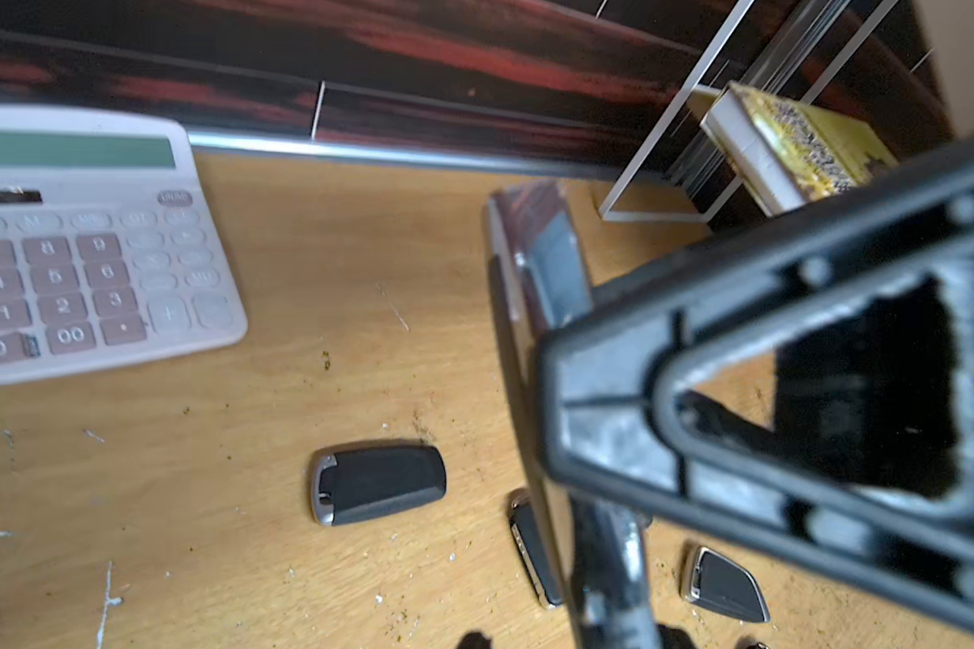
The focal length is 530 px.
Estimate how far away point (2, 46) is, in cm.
33.1
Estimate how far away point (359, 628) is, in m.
0.280
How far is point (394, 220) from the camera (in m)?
0.447
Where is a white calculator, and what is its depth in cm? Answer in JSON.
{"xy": [89, 279], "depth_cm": 28.9}
